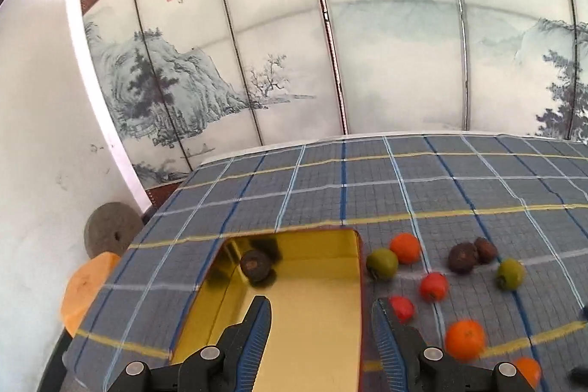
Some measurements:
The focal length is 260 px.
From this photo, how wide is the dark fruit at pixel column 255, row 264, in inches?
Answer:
That'd be about 1.5 inches.
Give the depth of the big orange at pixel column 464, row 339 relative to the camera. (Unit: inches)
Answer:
It's about 7.6 inches away.
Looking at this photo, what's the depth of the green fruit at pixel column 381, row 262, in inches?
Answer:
The camera is 11.1 inches from the green fruit at pixel column 381, row 262.
